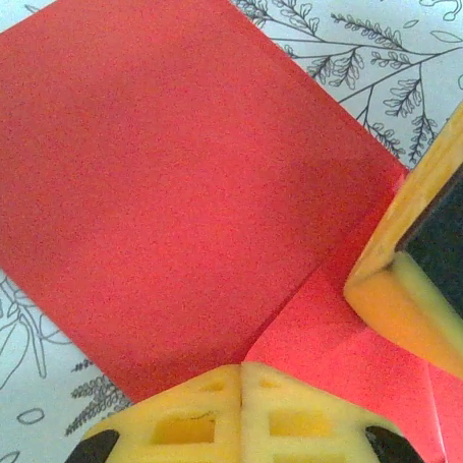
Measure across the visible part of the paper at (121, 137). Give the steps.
True size ≈ 10.8 cm
Opposite edges: (12, 28), (286, 302)
Size in the image = √((286 - 12)² + (302 - 28)²) = 387 px
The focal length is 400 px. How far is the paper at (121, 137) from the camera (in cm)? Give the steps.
Depth = focal length · true size / size in the image = 400 · 10.8 / 387 = 11.2 cm
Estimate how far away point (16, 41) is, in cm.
11.0
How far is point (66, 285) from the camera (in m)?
0.10
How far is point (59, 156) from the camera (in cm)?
10.4
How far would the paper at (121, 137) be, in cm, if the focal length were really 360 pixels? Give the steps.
Depth = focal length · true size / size in the image = 360 · 10.8 / 387 = 10.0 cm
